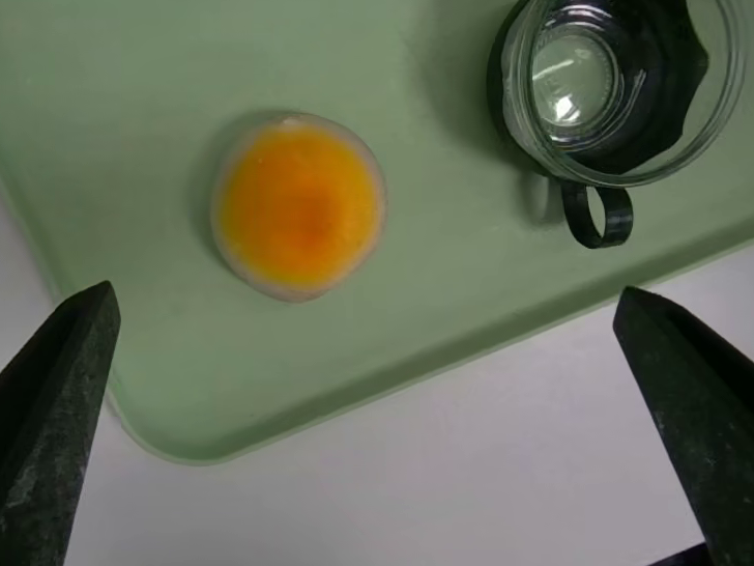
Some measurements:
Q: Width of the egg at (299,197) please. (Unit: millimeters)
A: approx. 59 mm
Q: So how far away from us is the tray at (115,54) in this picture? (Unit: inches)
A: approx. 9.6 in
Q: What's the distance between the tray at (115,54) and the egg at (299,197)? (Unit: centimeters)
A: approx. 8.8 cm
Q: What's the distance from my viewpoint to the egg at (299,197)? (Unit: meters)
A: approx. 0.230 m
